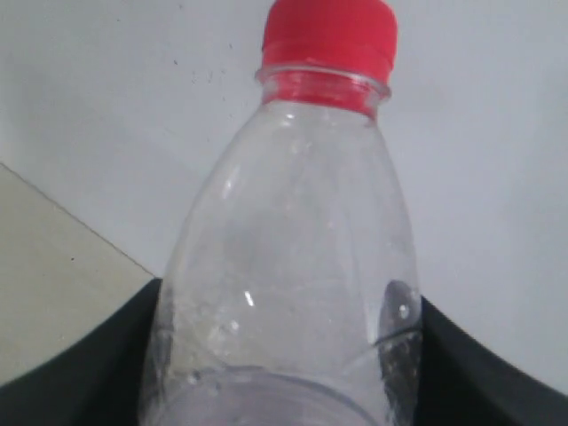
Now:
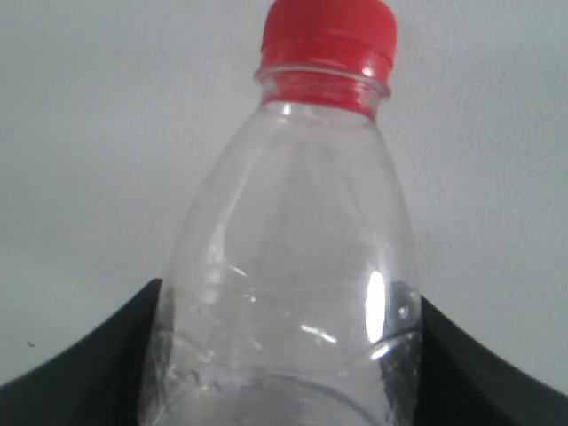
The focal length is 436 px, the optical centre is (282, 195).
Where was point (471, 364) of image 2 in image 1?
on the gripper
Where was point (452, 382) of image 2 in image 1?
on the gripper
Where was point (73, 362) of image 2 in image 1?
on the gripper
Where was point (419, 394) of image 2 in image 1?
on the gripper
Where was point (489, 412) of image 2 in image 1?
on the gripper
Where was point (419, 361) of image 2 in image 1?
on the gripper
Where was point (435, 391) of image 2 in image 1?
on the gripper
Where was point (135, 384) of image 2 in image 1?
on the gripper
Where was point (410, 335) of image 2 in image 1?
on the gripper
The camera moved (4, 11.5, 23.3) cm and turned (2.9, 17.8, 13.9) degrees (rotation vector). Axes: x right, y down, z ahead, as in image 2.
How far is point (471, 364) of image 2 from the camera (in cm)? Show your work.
Same point in image 1: it moves with the camera, so can't triangulate
Estimated depth ≈ 7.7 cm
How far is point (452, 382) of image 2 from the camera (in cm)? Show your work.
Same point in image 1: it moves with the camera, so can't triangulate
Estimated depth ≈ 7.5 cm
